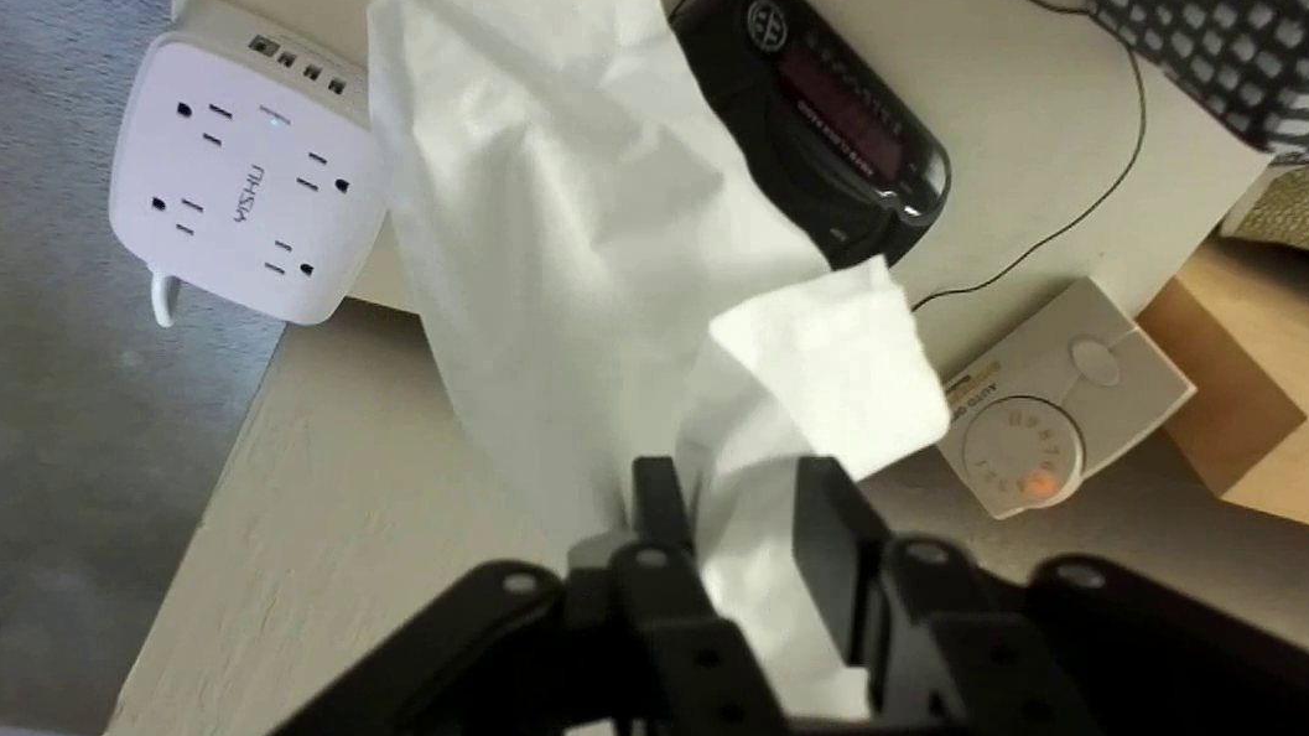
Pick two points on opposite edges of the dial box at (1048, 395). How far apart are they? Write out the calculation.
Physical span ≈ 7.3 cm
Edges: (1005, 339), (1104, 467)
Span in pixels = √((1104 - 1005)² + (467 - 339)²) = 162 px
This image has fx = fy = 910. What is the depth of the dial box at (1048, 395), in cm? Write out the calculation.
Distance = focal length · physical span / span in pixels = 910 · 7.3 / 162 = 41.0 cm
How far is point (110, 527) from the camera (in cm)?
154.8
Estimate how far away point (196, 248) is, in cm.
36.3
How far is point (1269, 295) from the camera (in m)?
0.46
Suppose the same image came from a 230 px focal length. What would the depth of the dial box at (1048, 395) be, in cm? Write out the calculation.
Distance = focal length · physical span / span in pixels = 230 · 7.3 / 162 = 10.4 cm
